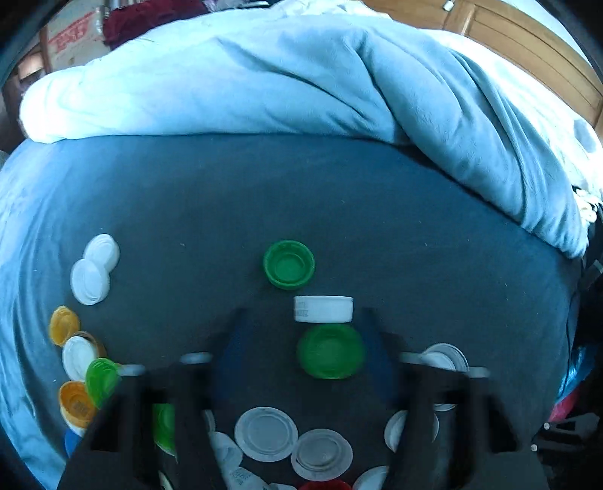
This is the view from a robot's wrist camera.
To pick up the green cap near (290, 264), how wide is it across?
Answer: It measures about 32 mm.
